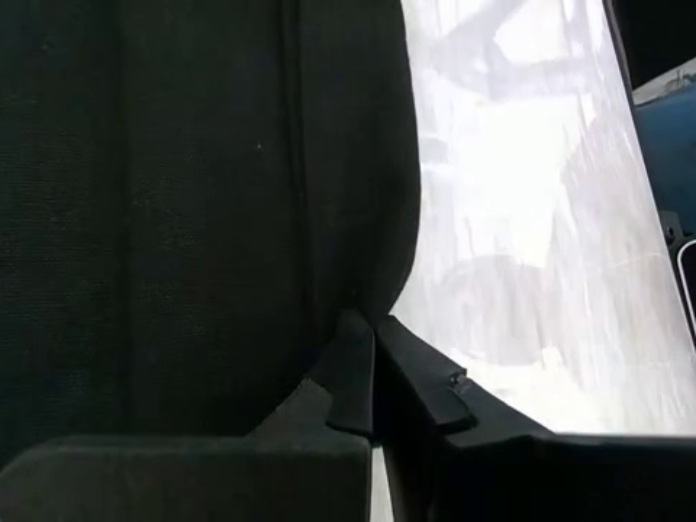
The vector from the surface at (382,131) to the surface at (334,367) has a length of 7 cm.
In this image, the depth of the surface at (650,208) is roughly 18 cm.
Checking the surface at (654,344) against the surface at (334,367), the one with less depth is the surface at (334,367).
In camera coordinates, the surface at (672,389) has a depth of 16 cm.
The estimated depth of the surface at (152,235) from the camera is 10 cm.
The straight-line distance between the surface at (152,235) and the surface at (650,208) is 17 cm.
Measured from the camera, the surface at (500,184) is 14 cm away.
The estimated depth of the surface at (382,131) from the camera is 13 cm.
